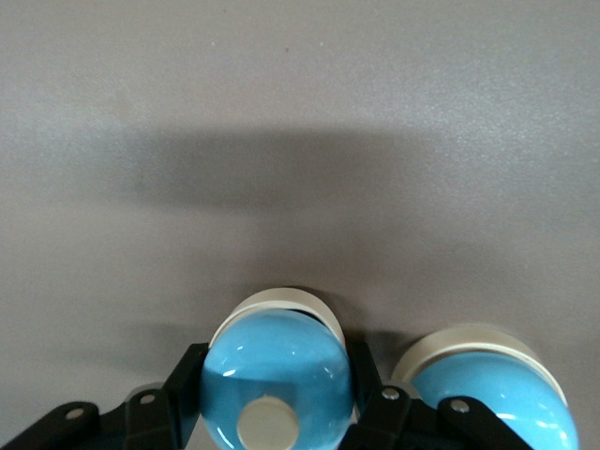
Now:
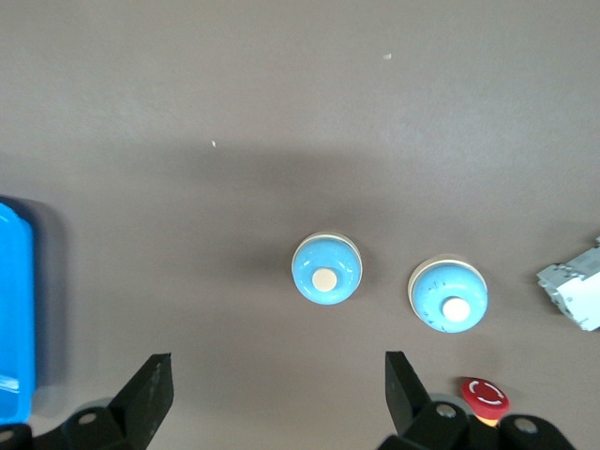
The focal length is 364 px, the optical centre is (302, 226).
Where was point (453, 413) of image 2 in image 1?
on the gripper
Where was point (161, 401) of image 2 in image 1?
on the gripper
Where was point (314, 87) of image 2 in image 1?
out of view
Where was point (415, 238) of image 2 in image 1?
[399, 292]
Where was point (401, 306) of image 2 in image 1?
hidden
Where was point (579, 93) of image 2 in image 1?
out of view
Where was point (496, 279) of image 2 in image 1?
[584, 378]
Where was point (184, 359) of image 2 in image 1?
out of view
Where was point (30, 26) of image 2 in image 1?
out of view
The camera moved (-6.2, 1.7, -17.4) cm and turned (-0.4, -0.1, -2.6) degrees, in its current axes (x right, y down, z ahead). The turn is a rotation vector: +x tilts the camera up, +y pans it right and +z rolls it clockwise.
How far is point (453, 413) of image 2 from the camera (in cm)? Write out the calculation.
Same point in image 1: it moves with the camera, so can't triangulate
Depth ≈ 10.1 cm
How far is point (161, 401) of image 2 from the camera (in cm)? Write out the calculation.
Same point in image 1: it moves with the camera, so can't triangulate
Depth ≈ 13.7 cm
